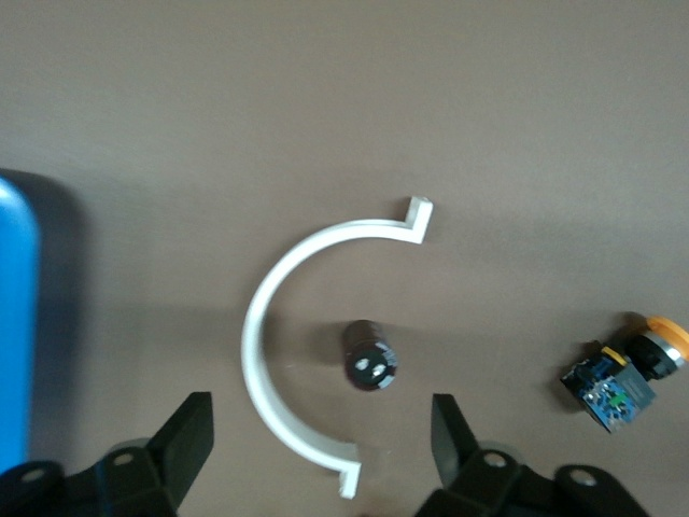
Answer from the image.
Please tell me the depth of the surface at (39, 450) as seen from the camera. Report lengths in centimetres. 27.3
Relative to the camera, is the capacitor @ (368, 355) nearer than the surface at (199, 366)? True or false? true
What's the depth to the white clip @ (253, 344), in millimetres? 249
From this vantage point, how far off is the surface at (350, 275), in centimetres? 26.9
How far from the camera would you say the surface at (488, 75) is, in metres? 0.255
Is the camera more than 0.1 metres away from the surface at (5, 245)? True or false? true
